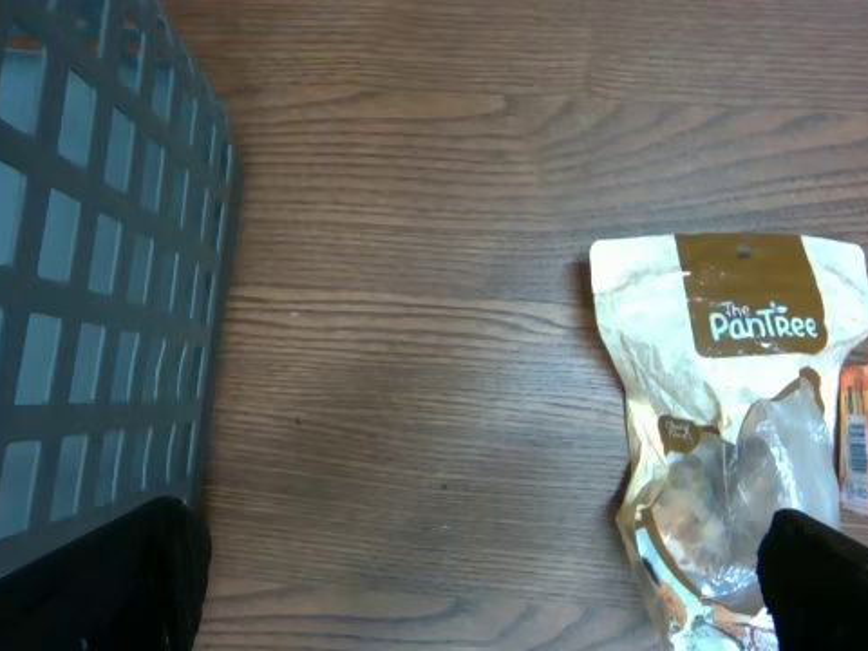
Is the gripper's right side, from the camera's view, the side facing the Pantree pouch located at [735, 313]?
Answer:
Yes
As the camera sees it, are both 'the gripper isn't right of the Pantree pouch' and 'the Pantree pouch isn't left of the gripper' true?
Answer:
Yes
